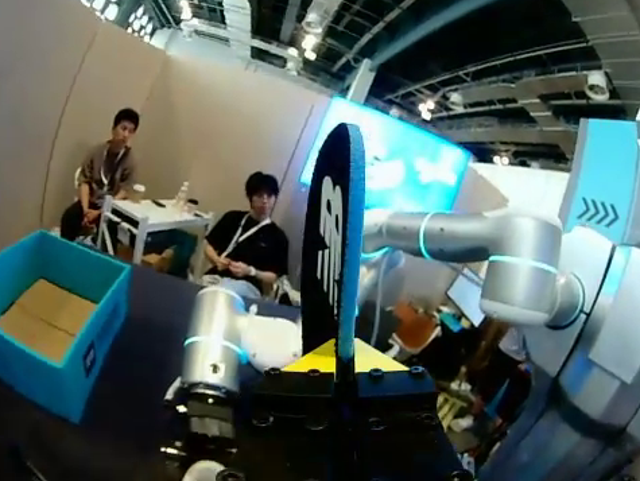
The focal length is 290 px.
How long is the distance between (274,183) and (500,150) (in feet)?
23.889

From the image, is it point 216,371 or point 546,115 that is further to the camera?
point 546,115

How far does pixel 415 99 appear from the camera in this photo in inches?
268.46

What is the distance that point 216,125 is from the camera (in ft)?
6.565

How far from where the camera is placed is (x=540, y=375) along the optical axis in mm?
460

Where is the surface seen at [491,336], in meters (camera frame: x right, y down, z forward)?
(1.626, 0.947, 2.286)

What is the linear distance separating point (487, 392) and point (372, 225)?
2.228m

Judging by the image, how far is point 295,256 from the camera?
83.25 inches

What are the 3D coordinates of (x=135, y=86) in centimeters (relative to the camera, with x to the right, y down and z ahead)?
(-153.8, -121.2, 170.9)

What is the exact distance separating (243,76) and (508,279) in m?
2.304

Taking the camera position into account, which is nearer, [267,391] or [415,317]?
[267,391]

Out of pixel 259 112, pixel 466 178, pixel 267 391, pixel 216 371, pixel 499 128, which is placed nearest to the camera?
pixel 267 391

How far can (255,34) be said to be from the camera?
19.222ft

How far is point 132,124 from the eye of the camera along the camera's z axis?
1551mm

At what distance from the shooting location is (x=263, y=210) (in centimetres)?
165.7

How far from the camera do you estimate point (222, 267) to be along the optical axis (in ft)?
4.922

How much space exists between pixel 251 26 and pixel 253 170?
5.797 meters

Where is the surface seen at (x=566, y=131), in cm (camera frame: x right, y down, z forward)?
(528.8, -236.3, 410.3)

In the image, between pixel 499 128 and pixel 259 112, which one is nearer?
pixel 259 112

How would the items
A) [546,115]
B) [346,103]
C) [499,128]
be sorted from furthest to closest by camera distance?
[499,128] > [546,115] > [346,103]

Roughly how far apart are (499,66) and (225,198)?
19.198 feet

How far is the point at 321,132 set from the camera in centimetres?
177.6

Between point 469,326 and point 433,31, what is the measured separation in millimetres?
5008
